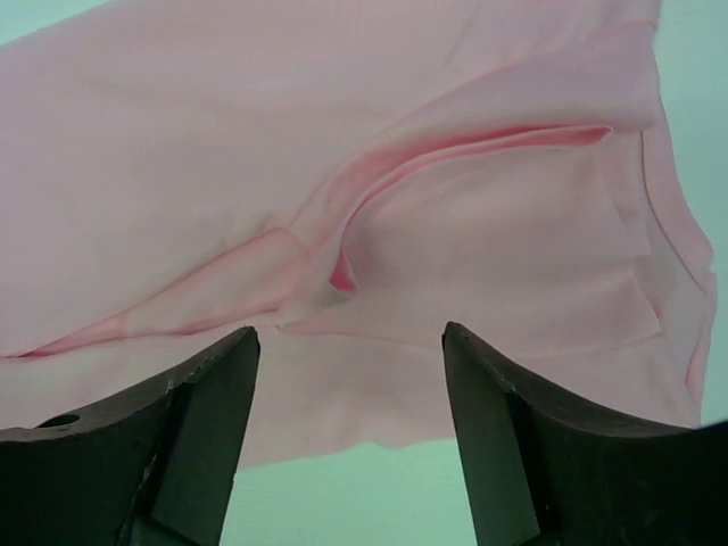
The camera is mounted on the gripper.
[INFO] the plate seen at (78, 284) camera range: no plate visible
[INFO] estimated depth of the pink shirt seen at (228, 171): 21 cm
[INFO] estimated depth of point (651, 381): 23 cm
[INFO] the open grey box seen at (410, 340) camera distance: no open grey box visible
